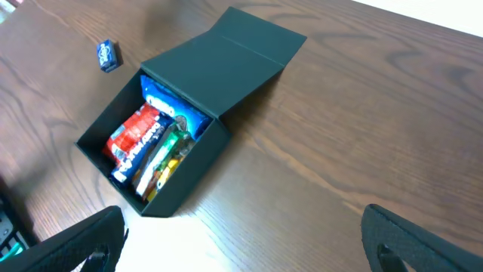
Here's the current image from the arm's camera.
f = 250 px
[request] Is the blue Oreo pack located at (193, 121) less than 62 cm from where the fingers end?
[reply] yes
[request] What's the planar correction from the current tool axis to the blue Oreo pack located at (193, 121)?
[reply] left 2.9 in, down 2.7 in
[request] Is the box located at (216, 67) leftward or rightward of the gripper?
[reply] left
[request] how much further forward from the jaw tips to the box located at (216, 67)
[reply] about 15.3 in
